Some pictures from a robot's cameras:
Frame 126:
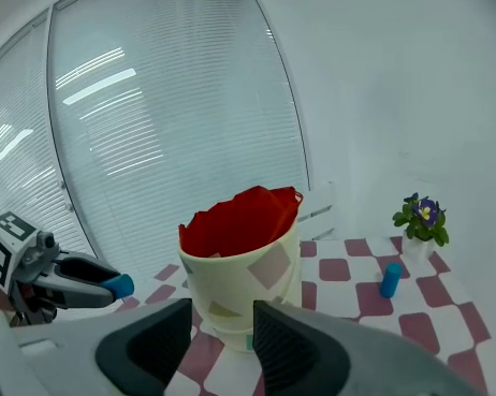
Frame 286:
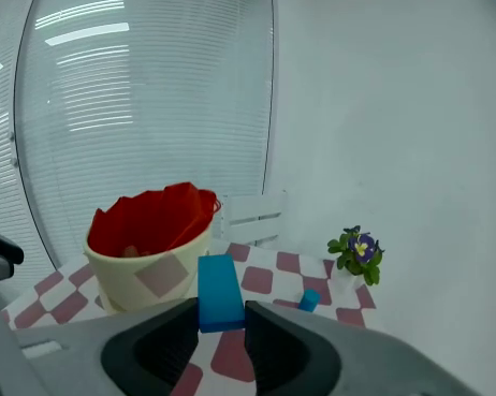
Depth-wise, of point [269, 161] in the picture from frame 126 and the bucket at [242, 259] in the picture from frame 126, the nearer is the bucket at [242, 259] in the picture from frame 126.
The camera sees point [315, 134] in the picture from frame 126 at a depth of 75 cm.
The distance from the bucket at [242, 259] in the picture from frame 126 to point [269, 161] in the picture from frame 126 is 64 cm.
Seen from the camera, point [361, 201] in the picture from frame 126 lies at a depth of 79 cm.
